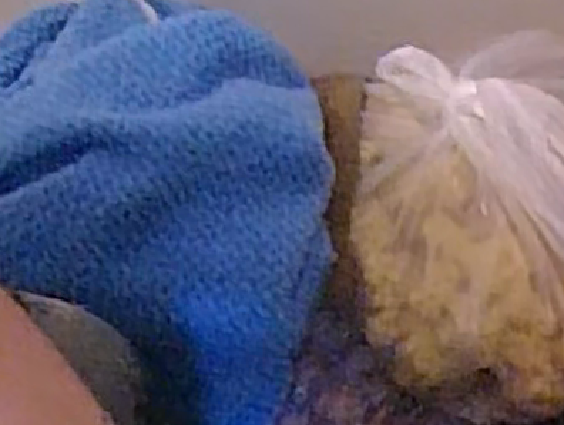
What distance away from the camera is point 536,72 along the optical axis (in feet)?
2.031

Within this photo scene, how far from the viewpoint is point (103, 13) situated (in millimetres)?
663

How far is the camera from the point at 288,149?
1.811 ft

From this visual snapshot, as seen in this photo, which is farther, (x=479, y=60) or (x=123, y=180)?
(x=479, y=60)

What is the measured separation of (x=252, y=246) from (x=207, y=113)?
0.243 feet

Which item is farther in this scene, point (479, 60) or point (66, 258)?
point (479, 60)

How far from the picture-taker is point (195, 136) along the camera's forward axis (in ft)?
1.779

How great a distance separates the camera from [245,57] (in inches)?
23.85

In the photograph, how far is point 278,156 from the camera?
1.801 feet

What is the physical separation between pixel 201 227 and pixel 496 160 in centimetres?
16.2

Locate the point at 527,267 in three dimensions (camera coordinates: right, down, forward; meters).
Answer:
(0.126, 0.028, 0.540)

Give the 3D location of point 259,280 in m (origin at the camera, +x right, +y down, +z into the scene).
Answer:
(-0.011, 0.035, 0.545)

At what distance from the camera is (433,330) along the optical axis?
1.808ft

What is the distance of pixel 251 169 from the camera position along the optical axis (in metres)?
0.541

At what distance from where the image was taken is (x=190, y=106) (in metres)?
0.557

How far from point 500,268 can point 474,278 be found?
0.048 ft

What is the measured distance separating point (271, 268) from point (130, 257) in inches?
2.85

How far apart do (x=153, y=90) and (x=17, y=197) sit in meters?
0.090

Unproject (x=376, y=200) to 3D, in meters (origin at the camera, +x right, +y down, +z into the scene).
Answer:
(0.054, -0.007, 0.597)

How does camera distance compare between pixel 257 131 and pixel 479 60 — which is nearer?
pixel 257 131

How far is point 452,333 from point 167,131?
7.06 inches
